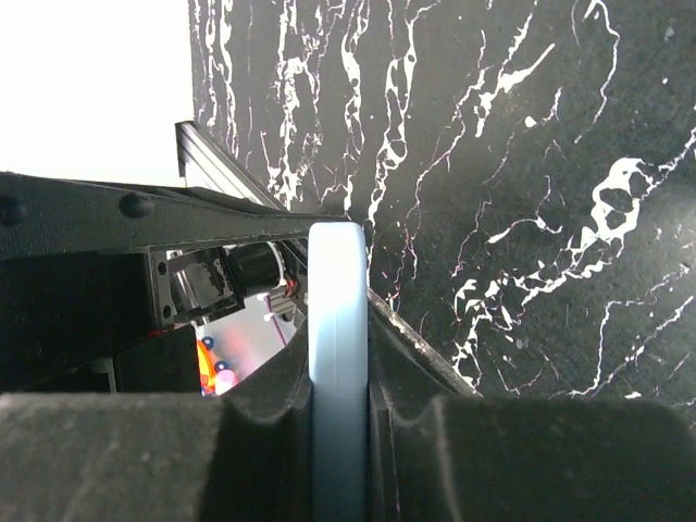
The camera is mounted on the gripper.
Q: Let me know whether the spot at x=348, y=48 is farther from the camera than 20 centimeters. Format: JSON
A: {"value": true}
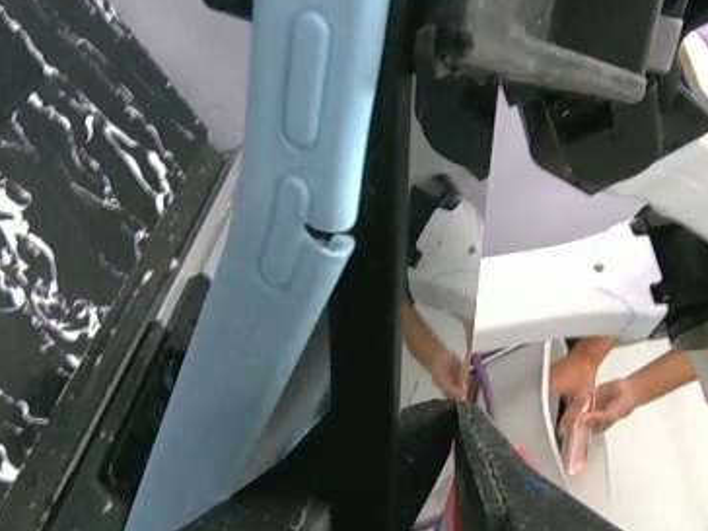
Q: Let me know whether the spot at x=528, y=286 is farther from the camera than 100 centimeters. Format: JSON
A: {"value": false}
